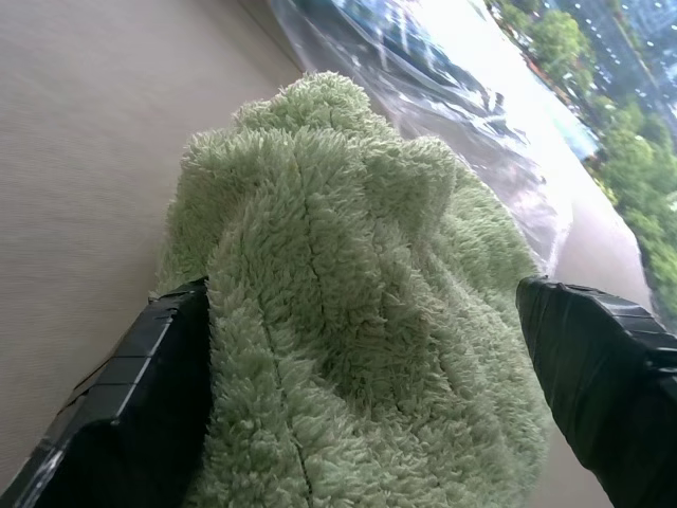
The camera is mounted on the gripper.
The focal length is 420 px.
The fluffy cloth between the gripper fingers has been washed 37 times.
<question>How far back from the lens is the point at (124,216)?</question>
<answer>106 millimeters.</answer>
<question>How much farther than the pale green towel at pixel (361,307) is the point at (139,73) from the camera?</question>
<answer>54 millimeters.</answer>
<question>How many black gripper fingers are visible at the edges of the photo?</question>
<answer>Two</answer>
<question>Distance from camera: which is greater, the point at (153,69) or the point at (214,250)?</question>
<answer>The point at (153,69).</answer>
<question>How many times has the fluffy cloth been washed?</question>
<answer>The fluffy cloth has been washed 37 times.</answer>
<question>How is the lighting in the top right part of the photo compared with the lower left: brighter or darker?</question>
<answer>Brighter</answer>
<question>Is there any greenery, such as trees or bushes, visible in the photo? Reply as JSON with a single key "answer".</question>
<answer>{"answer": "yes"}</answer>
